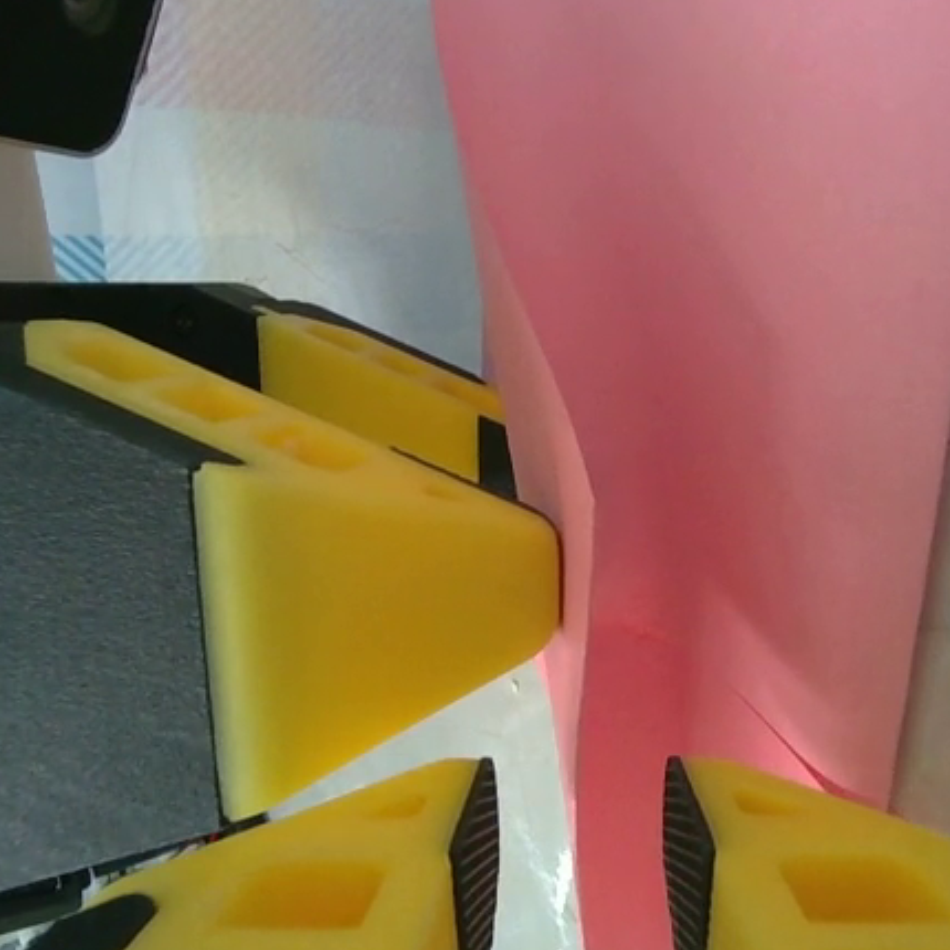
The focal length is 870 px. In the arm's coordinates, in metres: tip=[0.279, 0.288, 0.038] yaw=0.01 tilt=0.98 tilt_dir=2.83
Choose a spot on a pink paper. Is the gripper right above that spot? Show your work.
Pink paper: at (725, 140)
Going straight down, the gripper lands at: (768, 724)
Gap right in the picture ≈ -0.007 m
Gap up in the picture ≈ 0.071 m
Picture right, in the arm's axes = (cos(yaw), sin(yaw)) = (cos(0.01), sin(0.01)) = (1.000, 0.010)
Picture up, in the arm's axes = (-sin(yaw), cos(yaw)) = (-0.010, 1.000)
Move = gap right × picture right + gap up × picture up = -0.007 × (1.000, 0.010) + 0.071 × (-0.010, 1.000) = (-0.008, 0.071) m
Goal = tip + move = (0.279, 0.288) + (-0.008, 0.071) = (0.271, 0.359) m
Length of the move = √((-0.008)² + 0.071²) = 0.071 m
Lined up (within 0.02 m)? 0.071 ≥ 0.02, so no
